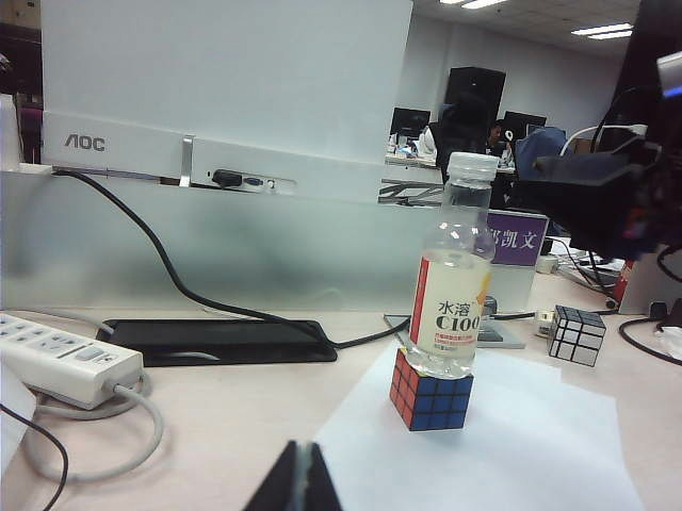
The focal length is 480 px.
<question>Passing an item from the spot of the bottle near x=453, y=281 to the spot of the power strip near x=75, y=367, which image direction does it move: right or left?</question>
<answer>left</answer>
<question>Trading the positions of the bottle near x=453, y=281 and the power strip, which of them, the power strip or the bottle near x=453, y=281, moves to the left?</question>
<answer>the bottle</answer>
<question>Zoomed in at the top of this image and scrolling down, which of the power strip or the bottle near x=453, y=281 comes into view first?</question>
<answer>the bottle</answer>
